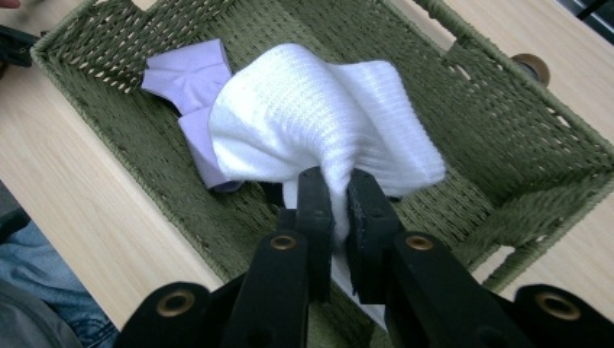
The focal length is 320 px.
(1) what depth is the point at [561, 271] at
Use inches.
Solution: 12.3
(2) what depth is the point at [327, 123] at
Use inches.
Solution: 4.3
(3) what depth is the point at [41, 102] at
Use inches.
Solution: 15.1
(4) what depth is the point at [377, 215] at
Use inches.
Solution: 3.1
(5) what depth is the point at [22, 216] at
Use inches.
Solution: 16.4
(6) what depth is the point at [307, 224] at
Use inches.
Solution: 3.1
